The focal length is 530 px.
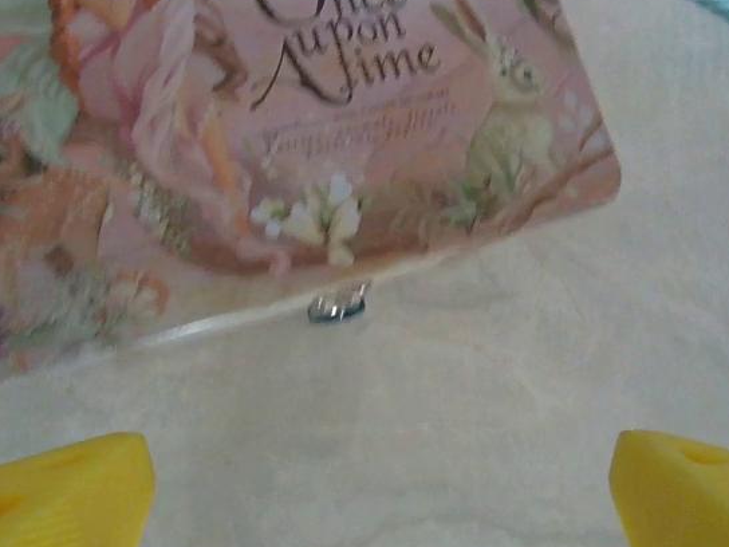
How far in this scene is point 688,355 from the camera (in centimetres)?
29.8

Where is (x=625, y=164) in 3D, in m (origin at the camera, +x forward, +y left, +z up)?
(0.308, -0.156, 0.065)

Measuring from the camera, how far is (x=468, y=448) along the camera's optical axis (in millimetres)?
266

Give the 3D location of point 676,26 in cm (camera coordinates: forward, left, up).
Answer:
(33.0, -20.2, 16.1)

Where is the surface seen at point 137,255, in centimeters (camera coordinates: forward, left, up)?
(16.8, 7.2, 0.6)

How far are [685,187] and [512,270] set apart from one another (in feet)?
0.427

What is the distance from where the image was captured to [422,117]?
194mm

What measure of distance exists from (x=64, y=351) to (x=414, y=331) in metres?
0.159

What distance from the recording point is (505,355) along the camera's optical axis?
0.277m

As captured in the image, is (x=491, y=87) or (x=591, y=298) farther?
(x=591, y=298)

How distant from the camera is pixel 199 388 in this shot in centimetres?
24.6

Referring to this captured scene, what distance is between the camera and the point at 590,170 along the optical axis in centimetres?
20.2

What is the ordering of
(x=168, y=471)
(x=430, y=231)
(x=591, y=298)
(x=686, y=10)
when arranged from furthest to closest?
(x=686, y=10) → (x=591, y=298) → (x=168, y=471) → (x=430, y=231)

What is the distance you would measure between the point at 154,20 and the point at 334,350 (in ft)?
0.523

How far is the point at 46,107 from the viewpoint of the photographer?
6.62 inches

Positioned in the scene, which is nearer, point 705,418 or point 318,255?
point 318,255

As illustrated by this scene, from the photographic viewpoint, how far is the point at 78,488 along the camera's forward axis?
75 millimetres

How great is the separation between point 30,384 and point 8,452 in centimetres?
2.9

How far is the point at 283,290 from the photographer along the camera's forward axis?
17.5 centimetres

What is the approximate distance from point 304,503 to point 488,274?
0.146 meters

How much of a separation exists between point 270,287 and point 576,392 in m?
0.191

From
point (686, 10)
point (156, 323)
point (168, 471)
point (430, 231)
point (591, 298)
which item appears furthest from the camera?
point (686, 10)

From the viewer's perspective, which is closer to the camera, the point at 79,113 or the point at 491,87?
the point at 79,113
